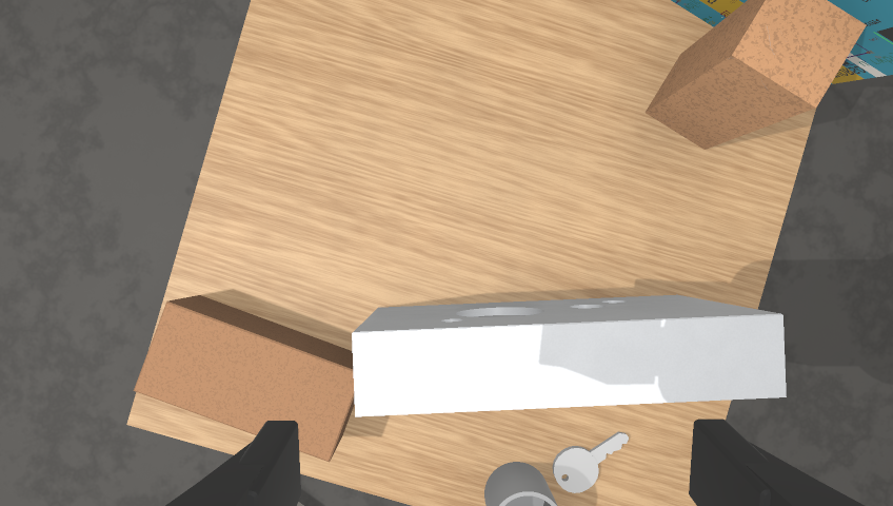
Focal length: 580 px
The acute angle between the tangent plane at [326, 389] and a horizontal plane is 0 deg.
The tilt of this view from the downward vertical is 1 deg.
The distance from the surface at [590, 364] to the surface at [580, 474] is 13 cm.
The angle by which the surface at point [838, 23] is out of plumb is 90 deg.
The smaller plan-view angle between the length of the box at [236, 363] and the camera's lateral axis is 20 deg.
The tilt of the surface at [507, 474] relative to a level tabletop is 90 deg.
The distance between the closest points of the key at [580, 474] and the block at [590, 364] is 4 cm.
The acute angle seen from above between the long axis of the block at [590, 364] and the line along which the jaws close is 2 deg.
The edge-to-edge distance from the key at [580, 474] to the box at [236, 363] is 12 cm.
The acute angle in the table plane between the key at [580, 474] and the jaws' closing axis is 42 deg.
